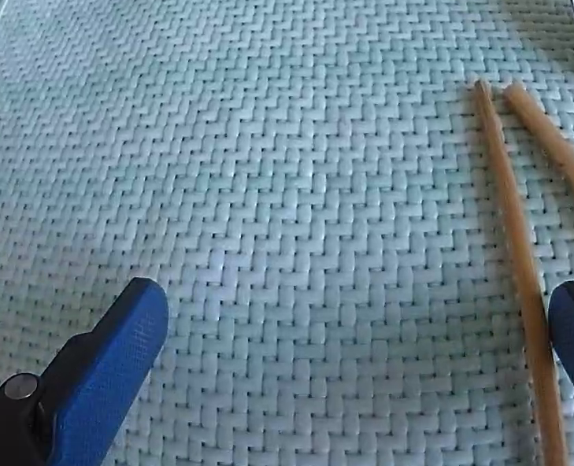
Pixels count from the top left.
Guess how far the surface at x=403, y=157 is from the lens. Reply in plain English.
I'd estimate 138 mm.

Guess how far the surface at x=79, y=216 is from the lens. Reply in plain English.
I'd estimate 152 mm.

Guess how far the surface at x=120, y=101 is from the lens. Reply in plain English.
I'd estimate 167 mm.

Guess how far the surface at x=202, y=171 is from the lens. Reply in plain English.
I'd estimate 149 mm.

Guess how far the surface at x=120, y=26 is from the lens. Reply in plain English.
I'd estimate 185 mm.

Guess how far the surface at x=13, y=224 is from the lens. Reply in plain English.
I'd estimate 156 mm.

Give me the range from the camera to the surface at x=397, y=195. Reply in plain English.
About 134 mm.

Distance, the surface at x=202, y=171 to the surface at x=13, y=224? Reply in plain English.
My estimate is 75 mm.

